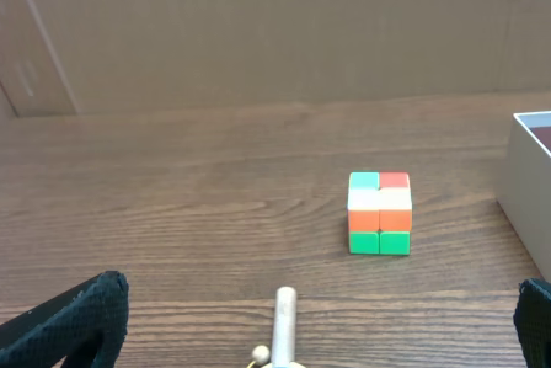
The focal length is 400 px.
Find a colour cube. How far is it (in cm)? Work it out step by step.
Position in the image: (379, 191)
Edges: (380, 172), (380, 254)
Size in pixels = 254 - 172 = 82 px
True size ~ 6.7 cm
Depth = focal length * true size / size in pixels = 400 * 6.7 / 82 = 32.7 cm
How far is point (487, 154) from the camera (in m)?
0.45
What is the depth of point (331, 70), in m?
0.58
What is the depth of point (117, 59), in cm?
57.9
